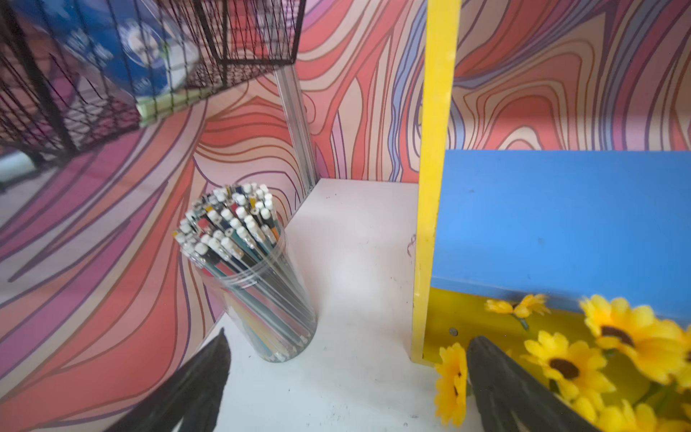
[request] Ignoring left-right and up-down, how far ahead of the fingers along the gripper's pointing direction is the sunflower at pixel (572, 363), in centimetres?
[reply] 1.9 centimetres.
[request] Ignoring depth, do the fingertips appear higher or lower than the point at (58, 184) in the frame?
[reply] Lower.
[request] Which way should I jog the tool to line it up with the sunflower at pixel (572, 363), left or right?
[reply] Right.
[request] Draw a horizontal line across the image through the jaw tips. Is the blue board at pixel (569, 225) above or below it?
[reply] Above.
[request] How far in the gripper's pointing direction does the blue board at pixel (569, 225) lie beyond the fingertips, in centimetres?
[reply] 10.5 centimetres.
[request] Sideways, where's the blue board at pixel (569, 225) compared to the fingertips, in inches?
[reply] Right by 7.0 inches.
